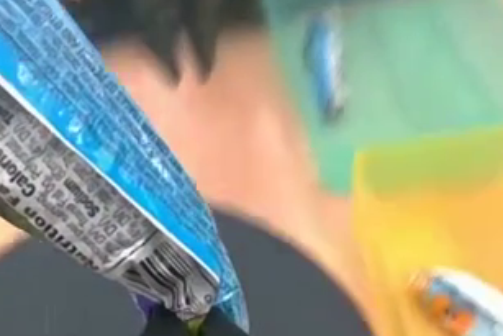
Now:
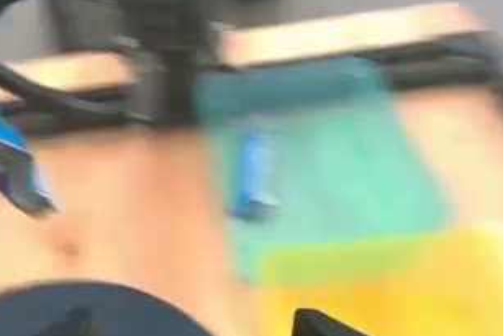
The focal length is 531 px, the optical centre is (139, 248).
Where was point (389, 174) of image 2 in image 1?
[483, 56]
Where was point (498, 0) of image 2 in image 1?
out of view
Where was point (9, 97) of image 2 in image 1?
hidden
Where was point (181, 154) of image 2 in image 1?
[237, 53]
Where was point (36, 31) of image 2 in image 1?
out of view
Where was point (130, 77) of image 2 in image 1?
out of view
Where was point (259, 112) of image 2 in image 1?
out of view
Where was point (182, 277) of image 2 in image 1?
[257, 186]
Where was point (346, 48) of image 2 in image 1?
out of view
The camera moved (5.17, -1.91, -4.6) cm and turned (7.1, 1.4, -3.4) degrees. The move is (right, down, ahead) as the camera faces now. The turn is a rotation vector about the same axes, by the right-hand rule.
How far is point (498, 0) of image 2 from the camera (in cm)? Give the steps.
Match in image 1: out of view, so can't triangulate
Depth ≈ 231.0 cm
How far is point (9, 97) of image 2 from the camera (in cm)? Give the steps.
Match in image 1: hidden, so can't triangulate
Depth ≈ 74.0 cm
